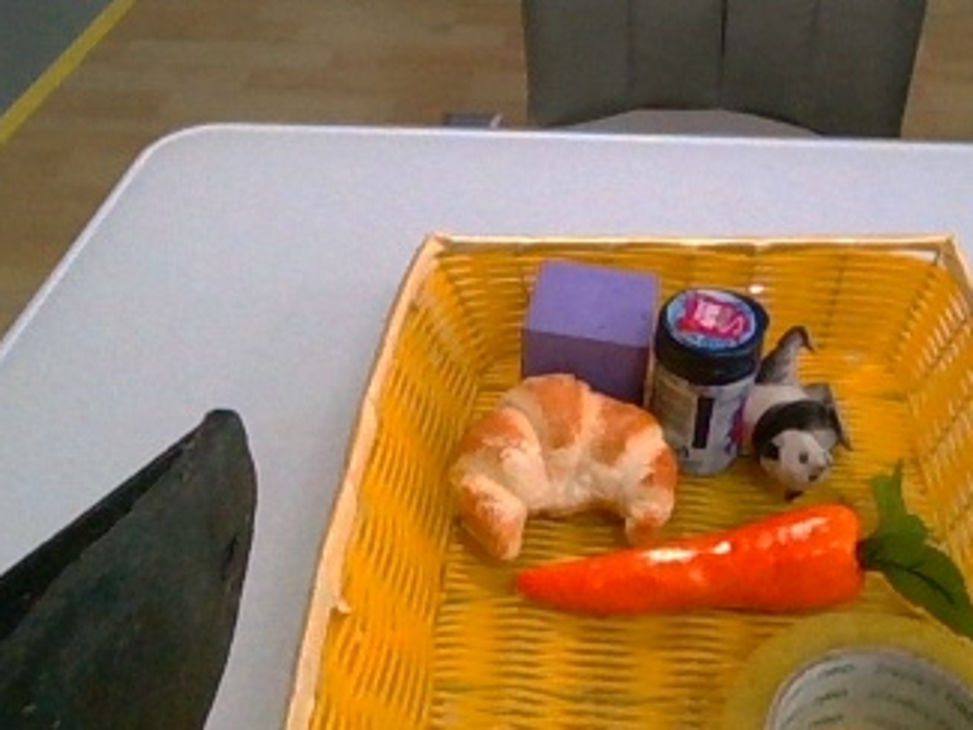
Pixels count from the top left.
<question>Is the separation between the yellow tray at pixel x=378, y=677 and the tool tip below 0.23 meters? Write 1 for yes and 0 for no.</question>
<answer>0</answer>
